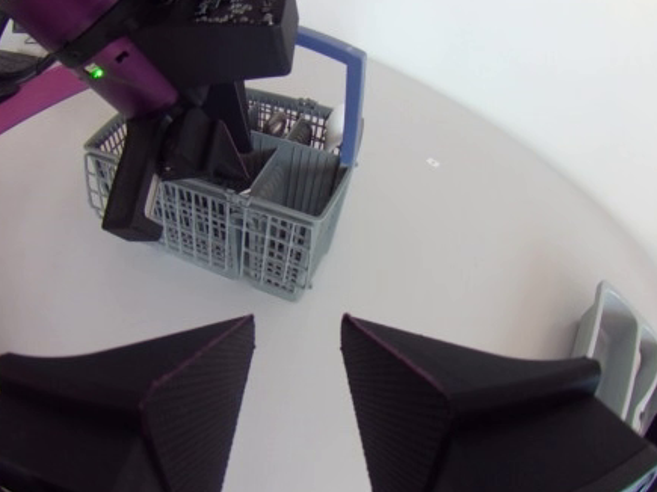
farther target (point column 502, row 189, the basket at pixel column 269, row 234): point column 502, row 189
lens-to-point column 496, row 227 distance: 17 inches
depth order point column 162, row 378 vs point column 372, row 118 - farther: point column 372, row 118
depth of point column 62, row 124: 17 inches
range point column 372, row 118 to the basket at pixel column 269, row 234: 15 inches
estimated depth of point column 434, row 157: 20 inches
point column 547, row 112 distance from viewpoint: 22 inches
